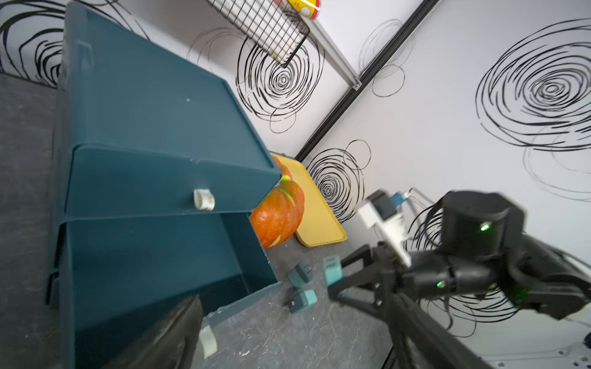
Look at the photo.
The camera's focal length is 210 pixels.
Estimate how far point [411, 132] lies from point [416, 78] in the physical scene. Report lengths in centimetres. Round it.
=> 18 centimetres.
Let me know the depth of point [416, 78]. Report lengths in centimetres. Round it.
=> 73 centimetres.
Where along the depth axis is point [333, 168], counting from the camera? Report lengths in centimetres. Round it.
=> 92 centimetres.
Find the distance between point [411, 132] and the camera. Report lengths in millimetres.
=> 727 millimetres.
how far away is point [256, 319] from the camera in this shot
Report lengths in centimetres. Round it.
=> 36 centimetres.
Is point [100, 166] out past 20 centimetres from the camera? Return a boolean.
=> False
